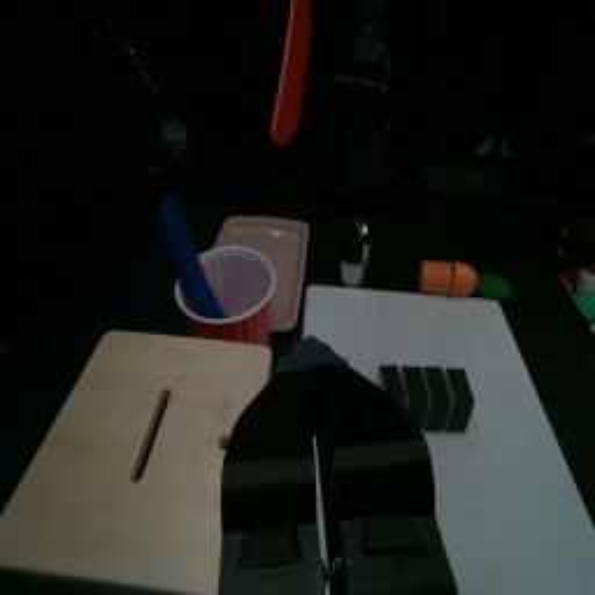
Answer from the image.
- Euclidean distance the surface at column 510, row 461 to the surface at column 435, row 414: 8.0 centimetres
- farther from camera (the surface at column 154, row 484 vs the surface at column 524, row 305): the surface at column 524, row 305
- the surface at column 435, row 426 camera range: 36.5 centimetres
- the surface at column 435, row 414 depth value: 35.7 centimetres
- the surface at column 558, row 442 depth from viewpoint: 36.7 centimetres
